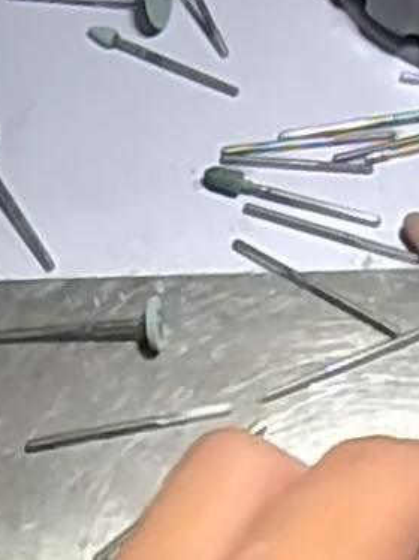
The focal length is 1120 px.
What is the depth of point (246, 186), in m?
0.267
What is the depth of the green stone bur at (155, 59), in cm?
29.4
